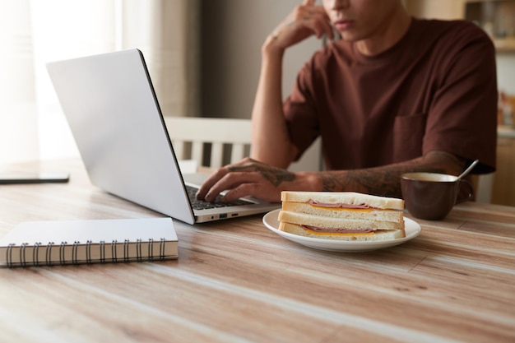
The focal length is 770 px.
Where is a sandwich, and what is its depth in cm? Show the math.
Position in the image: (342, 215)
Edge pixels: (280, 212), (403, 220)
Size in pixels = √((403 − 280)² + (220 − 212)²) = 123 px
Real size ≈ 14.4 cm
Distance = focal length × real size ÷ size in pixels = 770 × 14.4 ÷ 123 = 90.1 cm
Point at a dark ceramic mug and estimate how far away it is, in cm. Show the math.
Position in the image: (432, 194)
Edge pixels: (402, 194), (473, 193)
Size in pixels = √((473 − 402)² + (194 − 193)²) = 71 px
Real size ≈ 9.5 cm
Distance = focal length × real size ÷ size in pixels = 770 × 9.5 ÷ 71 = 103.0 cm
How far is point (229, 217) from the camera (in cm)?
102.6
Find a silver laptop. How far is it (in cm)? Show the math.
Position in the image: (131, 136)
Edge pixels: (63, 61), (205, 220)
Size in pixels = √((205 − 63)² + (220 − 61)²) = 213 px
Real size ≈ 28.1 cm
Distance = focal length × real size ÷ size in pixels = 770 × 28.1 ÷ 213 = 101.6 cm
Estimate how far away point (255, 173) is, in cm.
108.9
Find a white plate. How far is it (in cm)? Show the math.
Position in the image: (341, 243)
Edge pixels: (265, 225), (415, 237)
Size in pixels = √((415 − 265)² + (237 − 225)²) = 150 px
Real size ≈ 17.0 cm
Distance = focal length × real size ÷ size in pixels = 770 × 17.0 ÷ 150 = 87.3 cm
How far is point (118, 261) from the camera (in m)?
0.848
